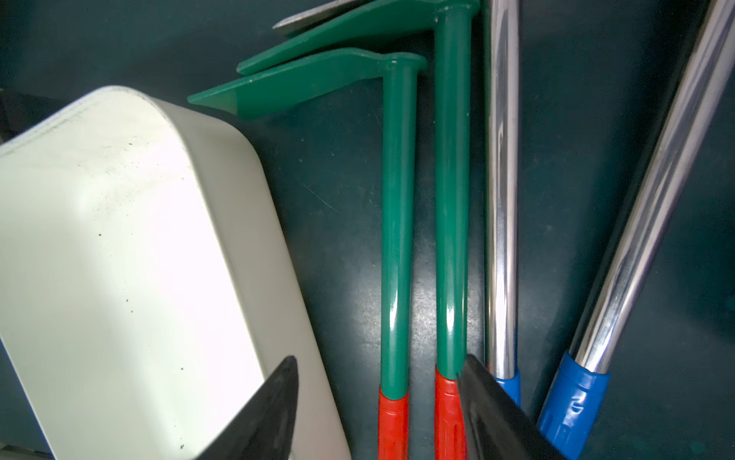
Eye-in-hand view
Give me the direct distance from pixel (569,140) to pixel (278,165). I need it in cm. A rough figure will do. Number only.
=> 21
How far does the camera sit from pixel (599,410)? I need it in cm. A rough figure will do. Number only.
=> 19
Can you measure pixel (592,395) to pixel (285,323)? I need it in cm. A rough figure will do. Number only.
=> 21
